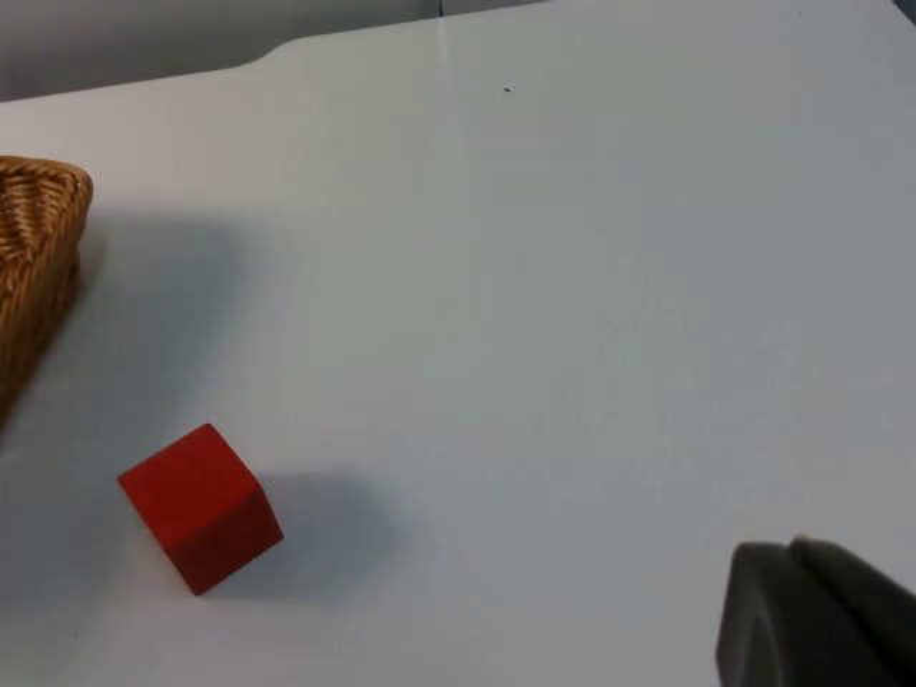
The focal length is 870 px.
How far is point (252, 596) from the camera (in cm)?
42.3
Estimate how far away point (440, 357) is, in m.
0.510
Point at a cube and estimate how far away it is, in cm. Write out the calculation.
Position in the image: (202, 504)
Edge pixels: (164, 448), (243, 564)
Span in the image = √((243 − 164)² + (564 − 448)²) = 140 px
Actual span ≈ 6.8 cm
Depth = focal length × actual span / span in the image = 870 × 6.8 / 140 = 42.3 cm
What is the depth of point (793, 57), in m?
0.671
